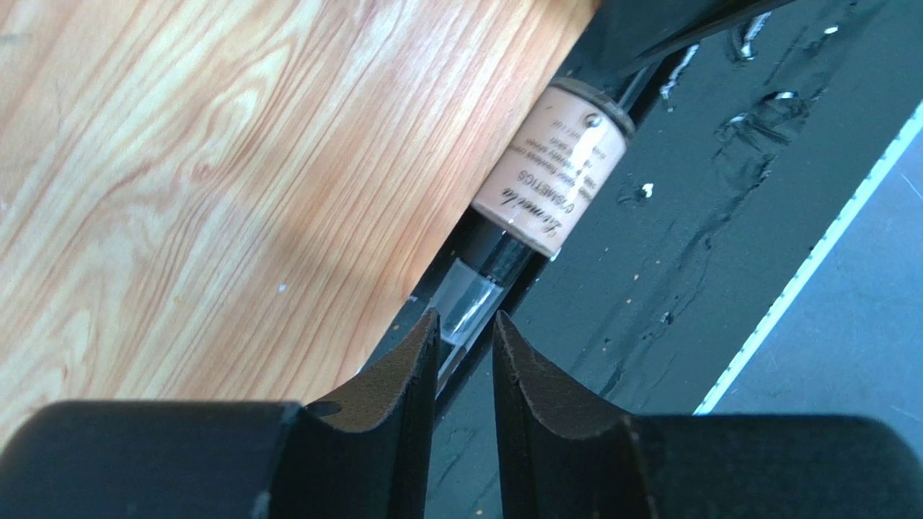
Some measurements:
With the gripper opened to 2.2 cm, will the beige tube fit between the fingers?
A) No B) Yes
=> A
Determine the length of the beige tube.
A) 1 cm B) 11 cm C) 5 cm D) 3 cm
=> C
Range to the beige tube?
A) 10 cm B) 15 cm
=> B
